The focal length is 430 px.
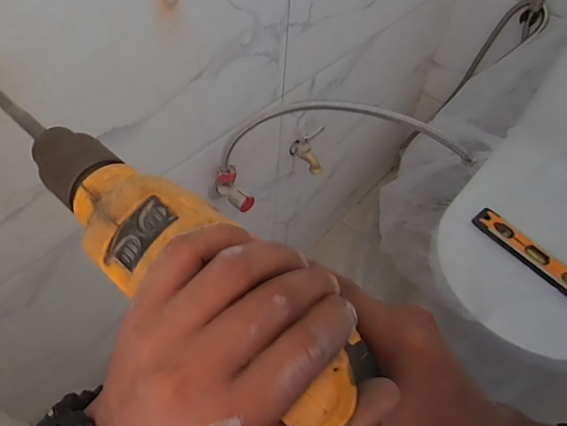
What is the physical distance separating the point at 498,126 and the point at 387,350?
78.0cm

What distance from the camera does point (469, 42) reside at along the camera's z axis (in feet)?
3.20

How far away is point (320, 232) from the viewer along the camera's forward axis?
1.25 meters

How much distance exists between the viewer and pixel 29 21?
0.32m

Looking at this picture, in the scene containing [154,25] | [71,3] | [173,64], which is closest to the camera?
[71,3]

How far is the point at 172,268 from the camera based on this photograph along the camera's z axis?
182 millimetres

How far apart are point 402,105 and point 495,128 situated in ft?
1.44

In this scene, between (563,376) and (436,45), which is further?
(436,45)

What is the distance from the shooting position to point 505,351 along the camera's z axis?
65.5 cm

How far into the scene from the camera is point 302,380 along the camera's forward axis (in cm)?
15.6

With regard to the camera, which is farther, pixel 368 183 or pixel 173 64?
pixel 368 183

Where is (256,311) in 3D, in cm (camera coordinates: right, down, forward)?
(-1.0, 3.8, 16.5)

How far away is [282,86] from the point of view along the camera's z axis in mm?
633

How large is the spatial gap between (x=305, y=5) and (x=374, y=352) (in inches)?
19.43

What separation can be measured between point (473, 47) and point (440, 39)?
91mm

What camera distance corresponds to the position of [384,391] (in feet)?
0.59

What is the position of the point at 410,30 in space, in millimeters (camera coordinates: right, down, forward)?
(319, -459, 1083)

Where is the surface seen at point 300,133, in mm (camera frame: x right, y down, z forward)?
(30, -139, 756)

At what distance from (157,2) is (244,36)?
13.5 cm

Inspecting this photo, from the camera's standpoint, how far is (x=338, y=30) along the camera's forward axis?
2.200 feet

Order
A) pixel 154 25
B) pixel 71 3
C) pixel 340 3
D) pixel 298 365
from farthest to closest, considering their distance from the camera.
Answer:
pixel 340 3, pixel 154 25, pixel 71 3, pixel 298 365

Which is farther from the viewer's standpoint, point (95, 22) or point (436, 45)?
point (436, 45)

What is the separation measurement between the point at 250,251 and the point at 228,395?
0.186 ft
